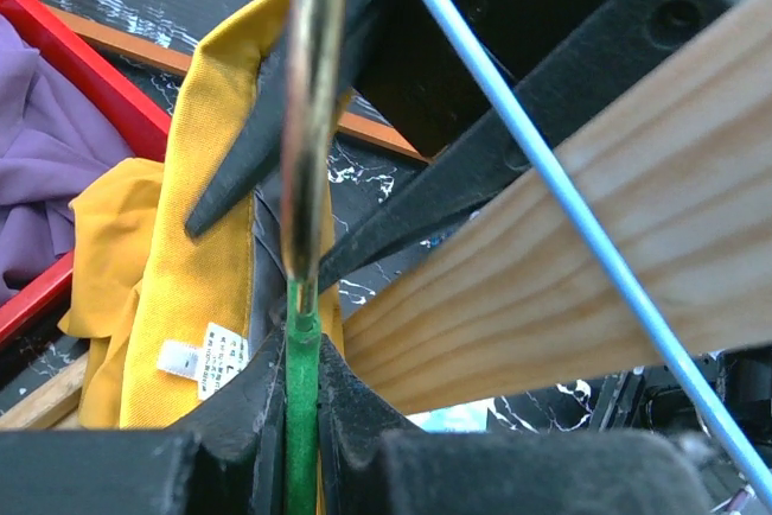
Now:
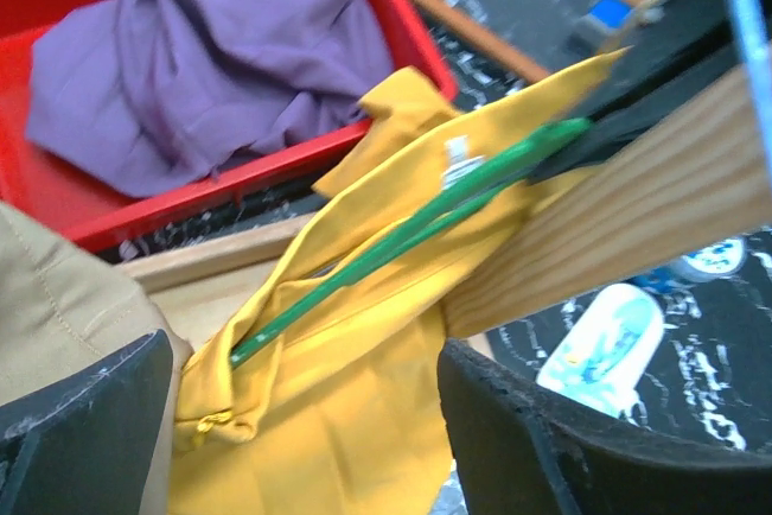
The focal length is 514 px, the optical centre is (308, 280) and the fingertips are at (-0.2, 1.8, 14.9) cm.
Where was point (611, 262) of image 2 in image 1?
[443, 391]
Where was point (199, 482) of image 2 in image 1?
out of view
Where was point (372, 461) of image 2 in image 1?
out of view
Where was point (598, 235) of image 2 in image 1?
[425, 363]
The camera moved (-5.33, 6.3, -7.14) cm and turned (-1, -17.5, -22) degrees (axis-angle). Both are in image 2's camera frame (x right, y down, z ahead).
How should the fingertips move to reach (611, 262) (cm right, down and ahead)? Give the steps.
In image 1: (443, 391)
Lens distortion: small
Without the rotation = (443, 391) rotated by (1, 17.5, 22) degrees = (566, 475)
Shift in y = 475 - 262 = 213 px
Pixels from centre = 475 - 280 = 195 px
Depth = (focal length × move down - pixels from centre × move ahead) / shift = (514 × 6.3 - 195 × (-7.14)) / 213 = (3238.2 - (-1392.3)) / 213 = 4630.5 / 213 = 21.7 cm
Right of the camera = (x - centre x) × depth / focal length = (611 - 308) × 21.7 / 514 = 12.8 cm
Down from the camera = (y - centre y) × depth / focal length = (262 - 280) × 21.7 / 514 = -0.8 cm
Offset = (right, down, depth) - fingertips = (12.8, -0.8, 21.7) - (-0.2, 1.8, 14.9) = (13.0, -2.6, 6.8) cm
Between the fingers? no
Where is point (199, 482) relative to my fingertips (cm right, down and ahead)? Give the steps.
In image 1: out of view, so can't triangulate
Estimated depth ≈ 27.9 cm
Right of the camera ≈ -6.0 cm
Down from the camera ≈ 11.1 cm
Offset = (right, down, depth) - fingertips = (-6.0, 11.1, 27.9) - (-0.2, 1.8, 14.9) = (-5.8, 9.3, 13.0) cm
Between the fingers? no
